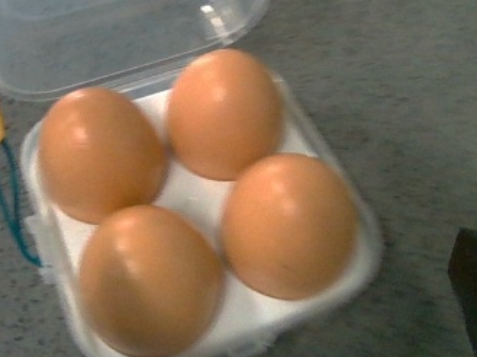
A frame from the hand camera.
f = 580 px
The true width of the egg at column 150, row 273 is 0.041 metres.
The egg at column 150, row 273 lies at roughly 0.154 metres from the camera.
